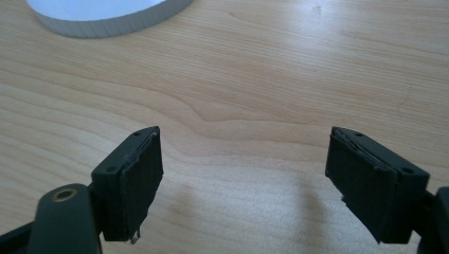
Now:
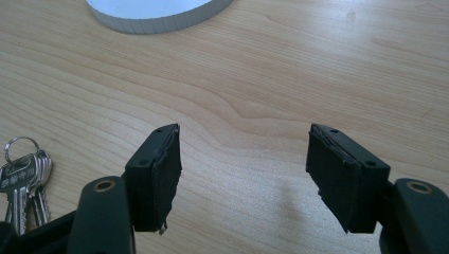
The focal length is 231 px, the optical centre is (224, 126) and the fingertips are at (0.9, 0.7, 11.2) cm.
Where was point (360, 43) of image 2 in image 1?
[328, 36]
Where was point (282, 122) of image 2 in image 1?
[249, 123]
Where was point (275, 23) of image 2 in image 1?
[240, 20]
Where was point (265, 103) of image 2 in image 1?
[229, 103]
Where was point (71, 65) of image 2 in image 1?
[9, 75]
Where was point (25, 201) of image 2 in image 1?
out of view
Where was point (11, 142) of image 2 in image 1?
out of view
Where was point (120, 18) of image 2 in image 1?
[66, 20]
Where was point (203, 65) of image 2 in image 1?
[161, 66]
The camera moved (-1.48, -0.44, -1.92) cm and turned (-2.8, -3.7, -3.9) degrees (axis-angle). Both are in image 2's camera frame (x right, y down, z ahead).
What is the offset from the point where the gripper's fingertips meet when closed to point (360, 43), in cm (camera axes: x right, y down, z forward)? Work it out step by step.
Match in image 1: (328, 36)
Lens distortion: small
With the camera's turn undone = (328, 36) rotated by (2.8, 3.7, 3.9) degrees = (356, 28)
Shift in y = 28 - 43 = -15 px
Pixels from centre = 28 - 126 = -98 px
Depth = (focal length · move down - pixels from centre · move ahead) / shift = (231 · (-0.44) - (-98) · (-1.92)) / (-15) = (-101.64 - 188.16) / (-15) = -289.8 / (-15) = 19.3 cm
Right of the camera ≈ 11.5 cm
Down from the camera ≈ -7.0 cm
Offset = (right, down, depth) - fingertips = (11.5, -7.0, 19.3) - (0.9, 0.7, 11.2) = (10.6, -7.7, 8.1) cm
Between the fingers? no
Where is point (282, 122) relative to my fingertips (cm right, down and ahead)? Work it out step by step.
Match in image 1: (249, 123)
Lens distortion: small
With the camera's turn undone = (249, 123) rotated by (2.8, 3.7, 3.9) degrees = (265, 114)
Shift in x = 265 - 282 = -17 px
Pixels from centre = 265 - 224 = 41 px
Depth = (focal length · move right - pixels from centre · move ahead) / shift = (231 · (-1.48) - 41 · (-1.92)) / (-17) = (-341.88 - (-78.72)) / (-17) = -263.16 / (-17) = 15.5 cm
Right of the camera = (x - centre x) · depth / focal length = (282 - 224) · 15.5 / 231 = 3.9 cm
Down from the camera = (y - centre y) · depth / focal length = (122 - 126) · 15.5 / 231 = -0.3 cm
Offset = (right, down, depth) - fingertips = (3.9, -0.3, 15.5) - (0.9, 0.7, 11.2) = (3.0, -1.0, 4.3) cm
Between the fingers? no
